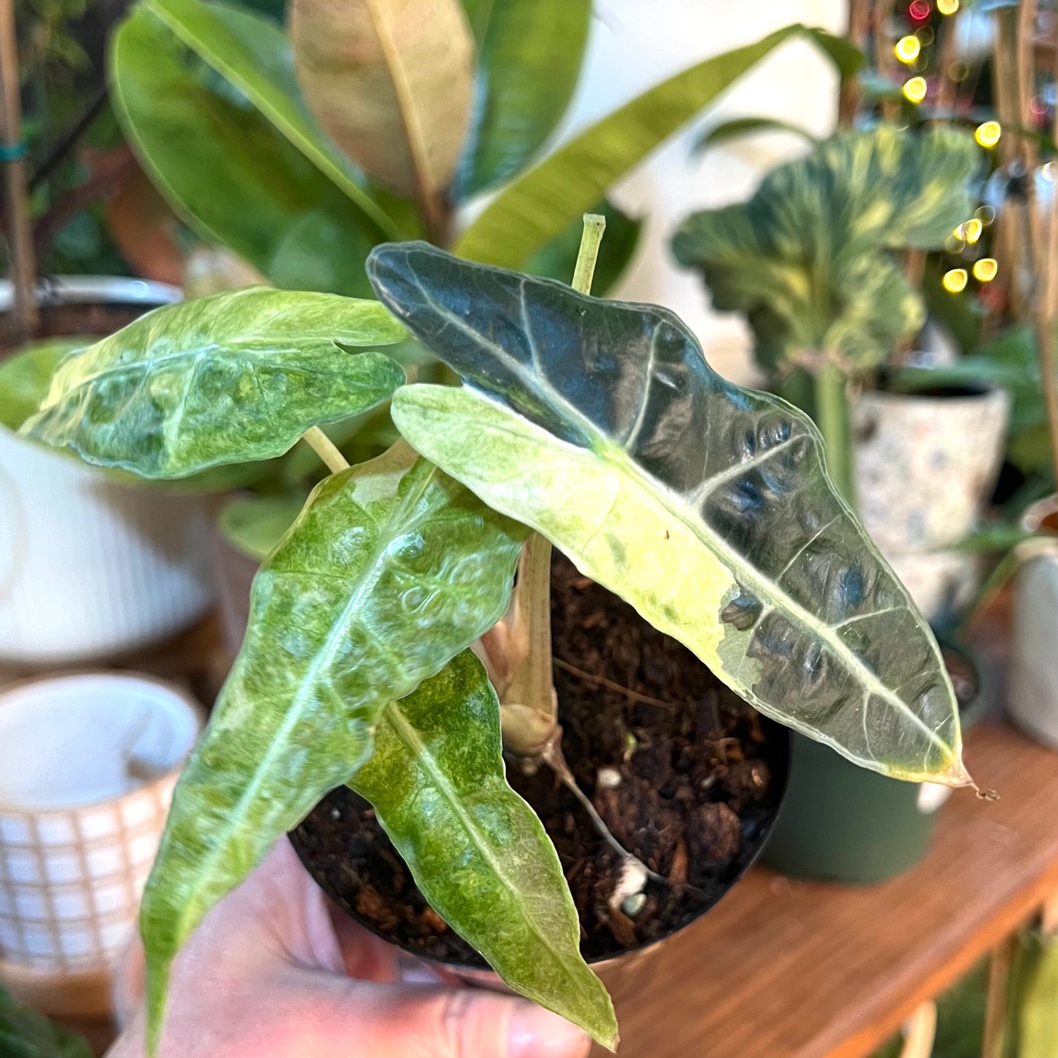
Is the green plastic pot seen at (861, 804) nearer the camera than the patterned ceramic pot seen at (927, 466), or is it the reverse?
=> green plastic pot
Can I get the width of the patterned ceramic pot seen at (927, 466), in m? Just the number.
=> 0.116
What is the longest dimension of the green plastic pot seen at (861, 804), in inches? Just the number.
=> 5.9
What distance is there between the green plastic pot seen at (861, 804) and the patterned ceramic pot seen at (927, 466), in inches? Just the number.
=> 10.5
